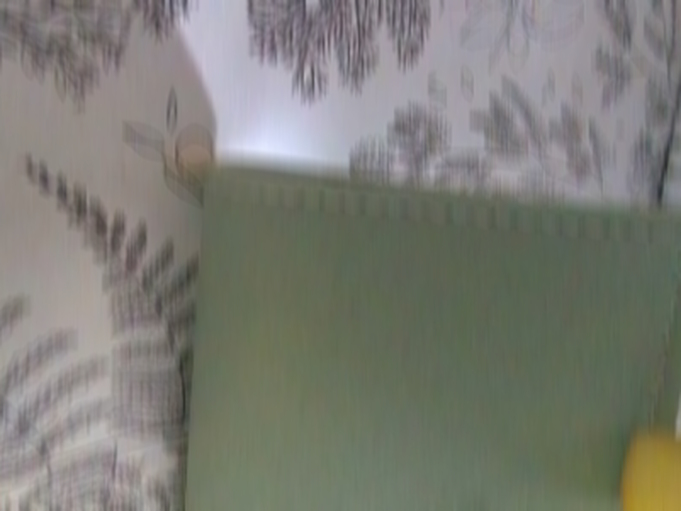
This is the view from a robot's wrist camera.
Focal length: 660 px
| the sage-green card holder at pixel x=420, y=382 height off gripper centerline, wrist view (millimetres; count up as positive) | 10 |
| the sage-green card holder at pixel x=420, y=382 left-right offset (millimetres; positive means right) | 17 |
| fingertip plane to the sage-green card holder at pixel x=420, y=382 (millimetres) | 8 |
